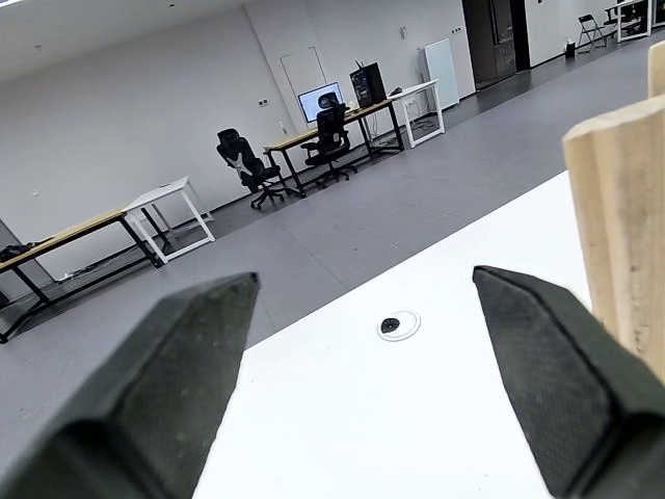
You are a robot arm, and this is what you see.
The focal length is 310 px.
please estimate depth for the point at (203, 319)
0.069 m.
Which has more distance from the camera: the point at (406, 446) or the point at (475, 230)?
The point at (475, 230).
In terms of distance from the camera, does the point at (187, 336) exceed the point at (421, 445)? Write 1 for yes and 0 for no.
0
